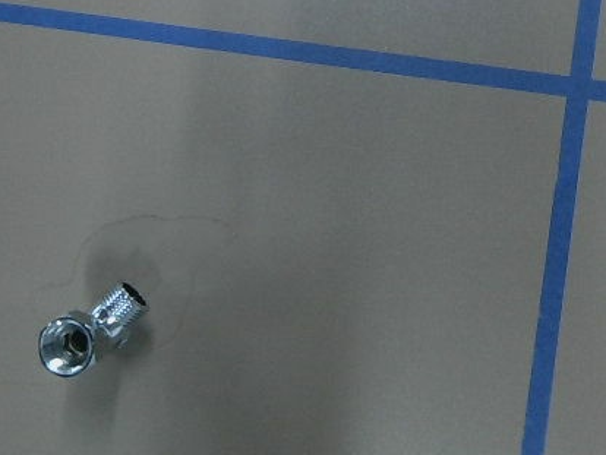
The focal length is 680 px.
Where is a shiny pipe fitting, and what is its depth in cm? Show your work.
Pixel: (73, 338)
Endpoints: (43, 362), (141, 297)
Span in the image = sqrt((141 - 43)**2 + (362 - 297)**2) = 118 px
True span ~ 5.0 cm
Depth = focal length * true span / span in the image = 680 * 5.0 / 118 = 28.8 cm
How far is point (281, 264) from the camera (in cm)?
33.0
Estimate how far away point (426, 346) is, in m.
0.320
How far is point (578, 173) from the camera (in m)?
0.320
